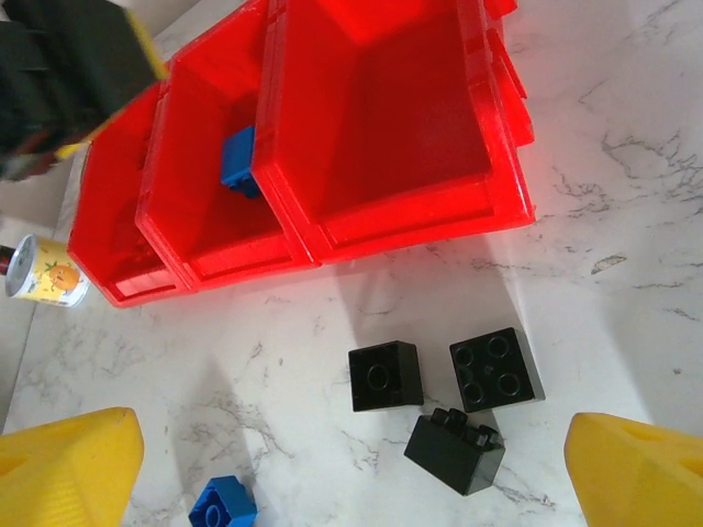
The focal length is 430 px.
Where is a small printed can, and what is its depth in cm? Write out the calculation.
Position in the image: (37, 270)
Endpoints: (43, 301), (54, 241)
Size in the image = √((54 - 43)² + (301 - 241)²) = 61 px
Physical size ≈ 6.9 cm
Depth = focal length × physical size / size in the image = 430 × 6.9 / 61 = 48.6 cm
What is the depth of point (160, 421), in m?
0.36
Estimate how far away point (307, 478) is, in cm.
25.7
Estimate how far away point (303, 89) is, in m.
0.25
